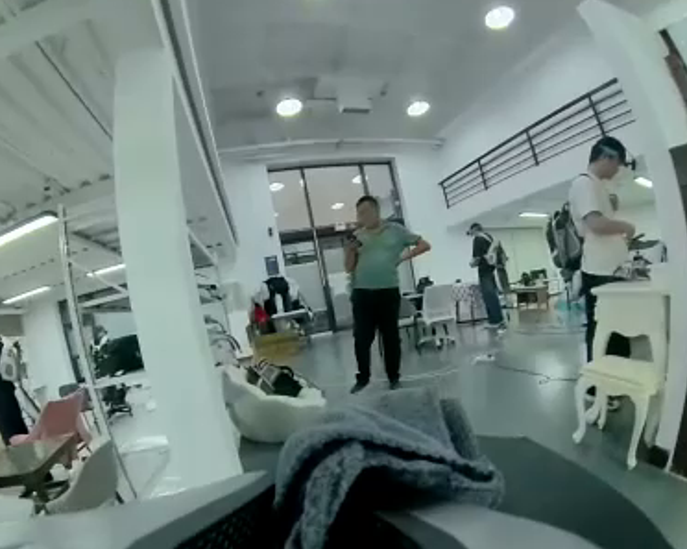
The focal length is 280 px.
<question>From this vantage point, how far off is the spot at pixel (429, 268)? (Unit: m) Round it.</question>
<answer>Around 7.5 m</answer>
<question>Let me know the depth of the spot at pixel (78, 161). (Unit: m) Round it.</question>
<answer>Around 1.9 m</answer>
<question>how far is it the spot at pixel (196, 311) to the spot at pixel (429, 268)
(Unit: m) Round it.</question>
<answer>Around 7.0 m</answer>
